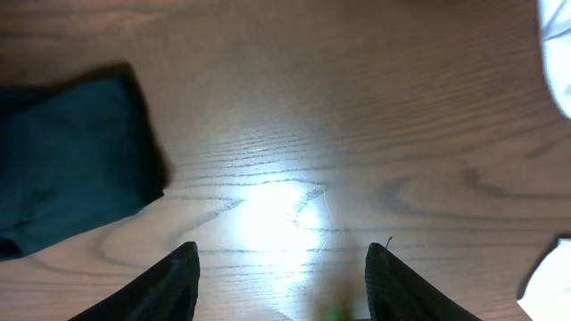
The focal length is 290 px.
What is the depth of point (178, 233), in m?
0.316
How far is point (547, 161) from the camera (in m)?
0.248
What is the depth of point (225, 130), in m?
0.274
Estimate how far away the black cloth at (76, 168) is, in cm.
27.4
